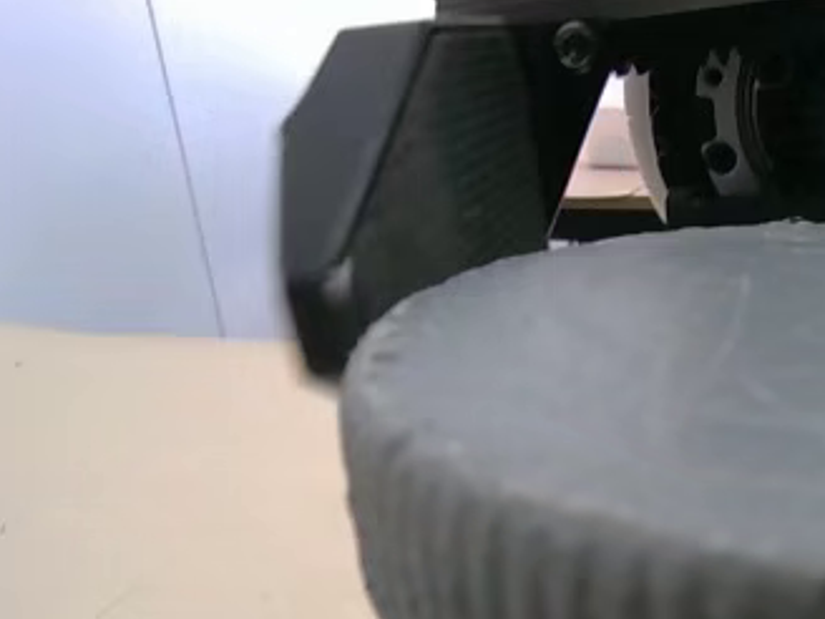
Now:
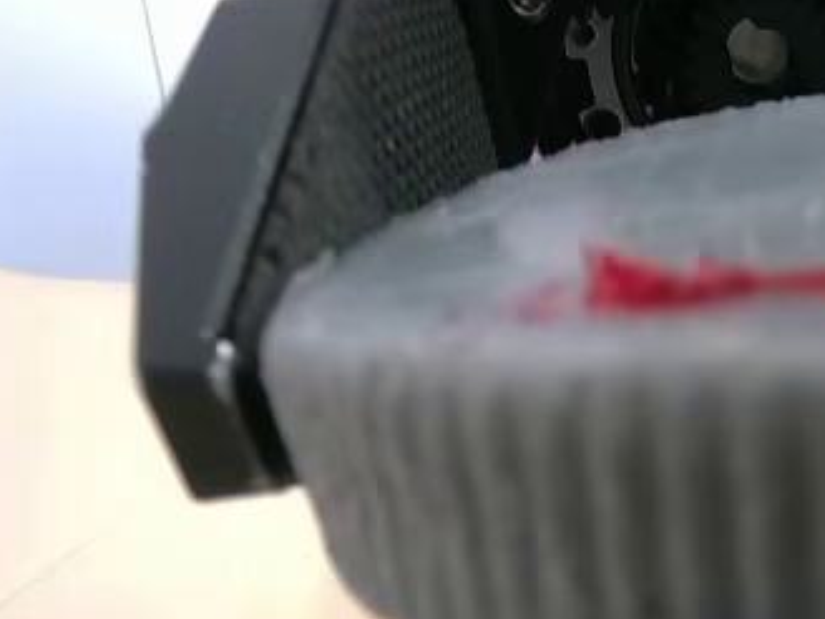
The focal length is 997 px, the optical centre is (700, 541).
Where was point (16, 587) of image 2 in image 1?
out of view
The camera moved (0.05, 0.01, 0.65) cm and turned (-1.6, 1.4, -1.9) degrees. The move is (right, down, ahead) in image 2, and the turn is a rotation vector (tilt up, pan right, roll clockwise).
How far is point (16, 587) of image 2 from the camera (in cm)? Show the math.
Match in image 1: out of view, so can't triangulate
Estimated depth ≈ 38.1 cm
